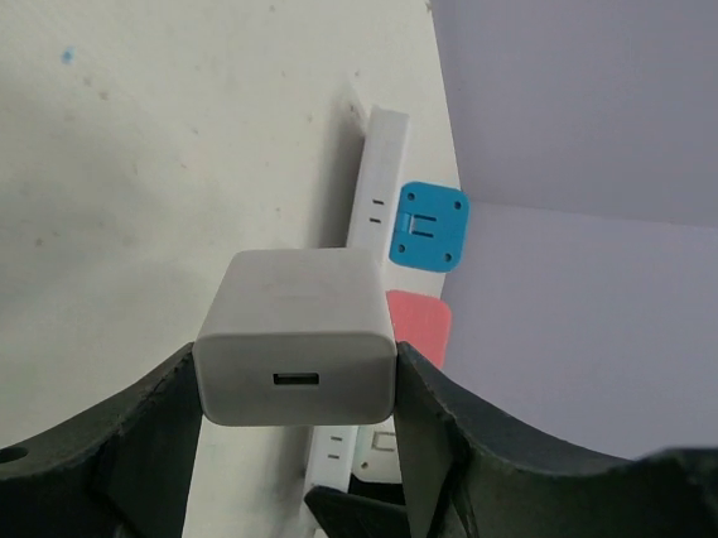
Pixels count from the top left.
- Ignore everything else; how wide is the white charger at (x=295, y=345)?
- It measures about 50 mm.
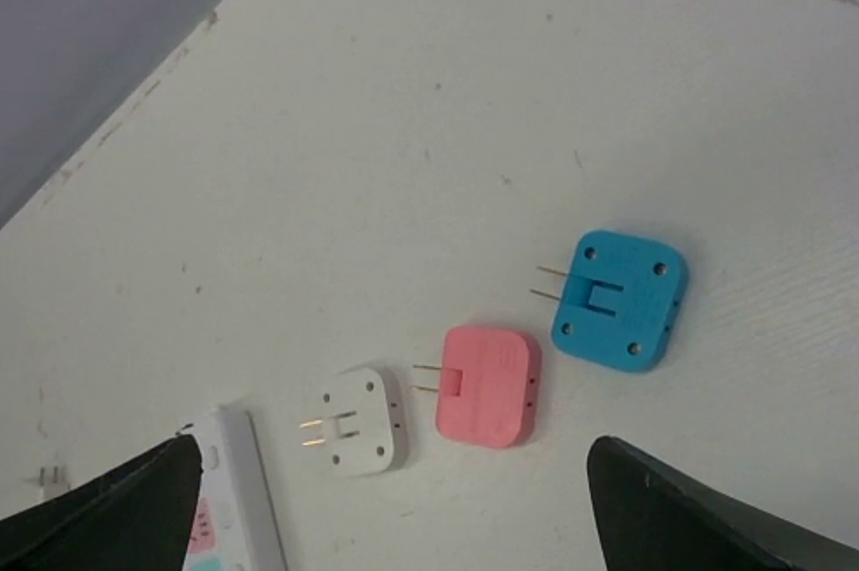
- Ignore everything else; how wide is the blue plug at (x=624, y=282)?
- It measures about 56 mm.
